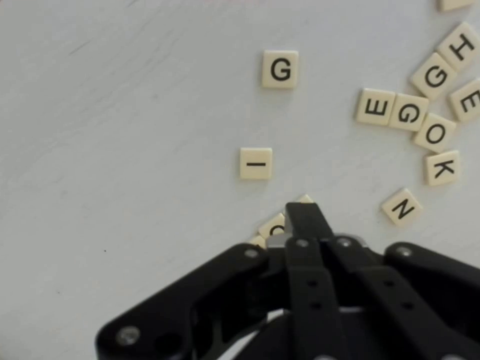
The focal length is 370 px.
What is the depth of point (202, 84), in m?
0.198
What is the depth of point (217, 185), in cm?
21.8
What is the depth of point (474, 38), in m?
0.192
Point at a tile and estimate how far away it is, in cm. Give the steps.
Location: (279, 60)
Edge pixels: (280, 50), (280, 88)
Span in pixels = 88 - 50 = 38 px
Physical span ≈ 1.9 cm
Distance from the camera = focal length · physical span / span in pixels = 370 · 1.9 / 38 = 18.5 cm
